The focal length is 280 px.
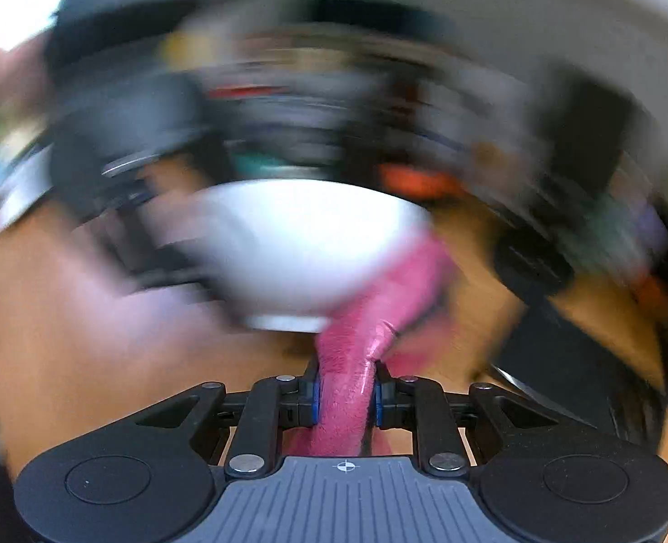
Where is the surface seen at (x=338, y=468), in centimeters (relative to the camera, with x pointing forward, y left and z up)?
(4.8, -0.1, -4.1)

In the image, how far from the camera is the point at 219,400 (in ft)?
0.251

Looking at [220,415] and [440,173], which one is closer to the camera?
[220,415]

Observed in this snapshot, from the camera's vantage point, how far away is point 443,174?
0.282m

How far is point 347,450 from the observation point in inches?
3.19

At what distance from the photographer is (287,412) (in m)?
0.083

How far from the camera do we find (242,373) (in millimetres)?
165

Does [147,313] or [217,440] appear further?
[147,313]

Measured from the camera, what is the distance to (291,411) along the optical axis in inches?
3.29

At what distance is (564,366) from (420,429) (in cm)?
17.5

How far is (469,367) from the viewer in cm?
16.0

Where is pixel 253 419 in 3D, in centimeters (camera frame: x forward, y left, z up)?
(6.6, 2.2, -3.9)

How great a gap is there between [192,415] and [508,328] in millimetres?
205

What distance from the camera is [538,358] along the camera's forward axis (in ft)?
0.512

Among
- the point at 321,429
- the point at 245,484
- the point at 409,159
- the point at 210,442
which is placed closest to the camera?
the point at 245,484

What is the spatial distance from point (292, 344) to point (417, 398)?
0.379 ft

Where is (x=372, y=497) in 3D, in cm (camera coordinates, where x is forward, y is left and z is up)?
(3.9, -0.7, -4.1)

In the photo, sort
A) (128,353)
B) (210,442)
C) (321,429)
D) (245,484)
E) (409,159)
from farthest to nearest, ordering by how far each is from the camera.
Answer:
(409,159) → (128,353) → (321,429) → (210,442) → (245,484)

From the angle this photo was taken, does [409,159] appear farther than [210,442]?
Yes

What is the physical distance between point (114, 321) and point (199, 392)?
0.614 feet

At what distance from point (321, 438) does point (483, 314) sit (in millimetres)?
159

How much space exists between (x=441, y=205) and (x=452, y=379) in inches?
7.83

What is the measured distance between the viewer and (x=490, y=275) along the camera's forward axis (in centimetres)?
21.5
